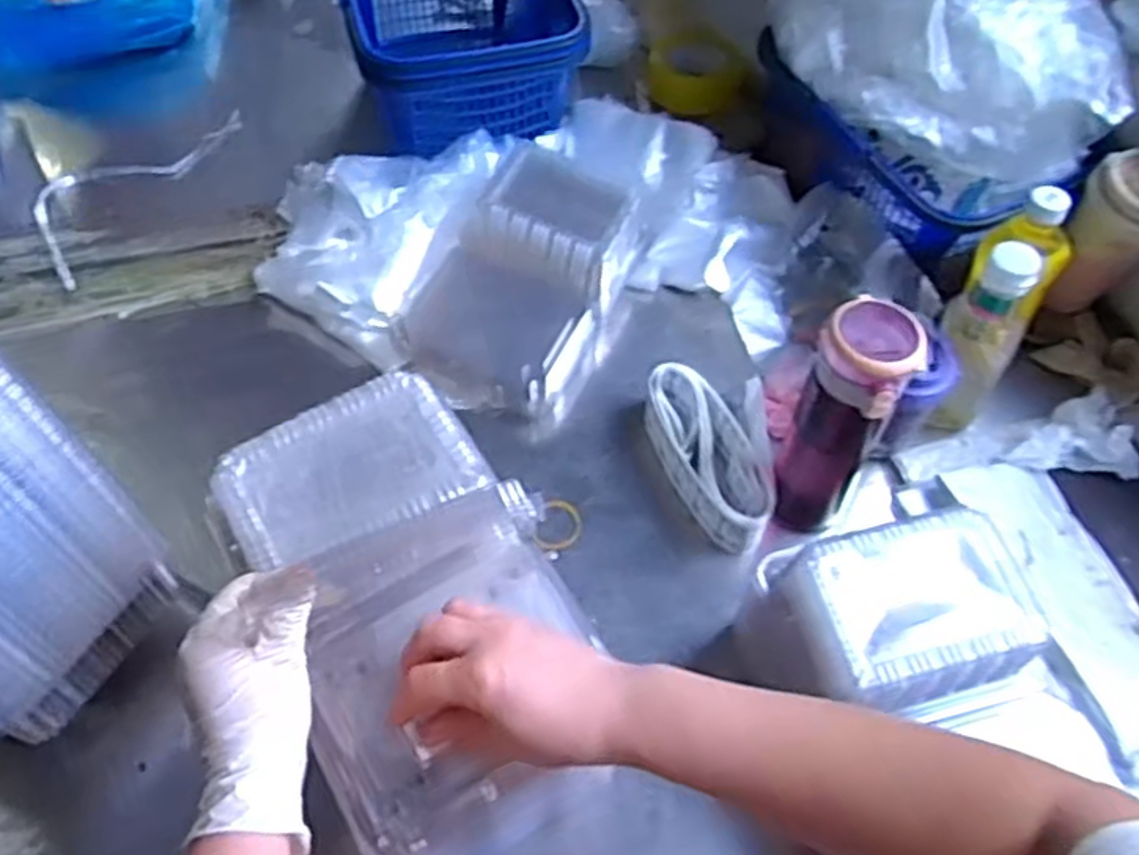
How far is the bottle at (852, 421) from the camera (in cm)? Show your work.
Edge pixels: (906, 308), (777, 524)
Real span ≈ 20.2 cm
Span in the image = √((906 − 777)² + (524 − 308)²) = 252 px
Focal length ≈ 950 px
Distance from the camera = focal length × real span ÷ span in the image = 950 × 20.2 ÷ 252 = 76.2 cm
